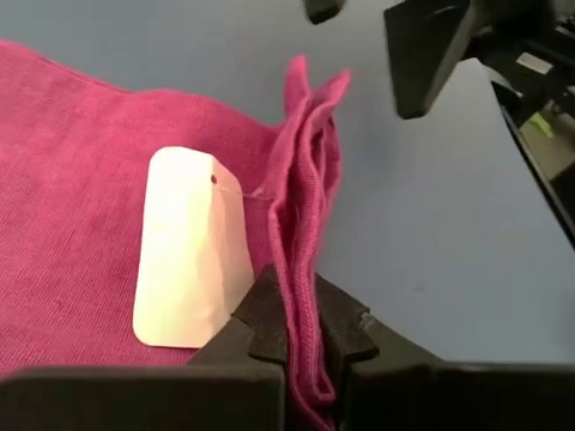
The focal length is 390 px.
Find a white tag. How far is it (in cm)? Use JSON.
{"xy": [191, 252], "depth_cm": 11.5}
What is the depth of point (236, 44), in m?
0.195
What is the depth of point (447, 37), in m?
0.145
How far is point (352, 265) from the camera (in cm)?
13.4
